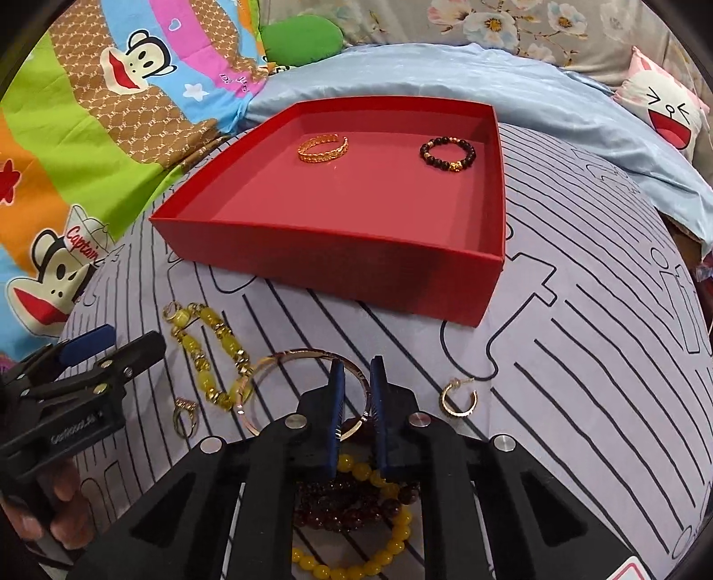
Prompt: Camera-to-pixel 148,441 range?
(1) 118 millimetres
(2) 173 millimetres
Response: 1

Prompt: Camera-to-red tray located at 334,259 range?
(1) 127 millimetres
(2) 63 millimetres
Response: 1

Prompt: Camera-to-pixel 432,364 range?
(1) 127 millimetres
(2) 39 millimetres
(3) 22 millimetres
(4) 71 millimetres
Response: 1

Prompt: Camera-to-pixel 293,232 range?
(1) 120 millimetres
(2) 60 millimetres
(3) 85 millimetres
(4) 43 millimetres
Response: 1

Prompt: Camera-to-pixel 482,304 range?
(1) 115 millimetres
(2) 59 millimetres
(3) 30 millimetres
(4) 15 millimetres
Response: 1

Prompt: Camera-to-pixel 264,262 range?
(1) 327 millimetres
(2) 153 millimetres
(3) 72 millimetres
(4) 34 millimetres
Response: 2

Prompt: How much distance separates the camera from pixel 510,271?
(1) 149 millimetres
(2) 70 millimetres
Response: 1

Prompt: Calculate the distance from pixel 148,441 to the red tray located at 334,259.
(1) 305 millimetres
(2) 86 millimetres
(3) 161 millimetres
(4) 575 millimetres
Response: 3

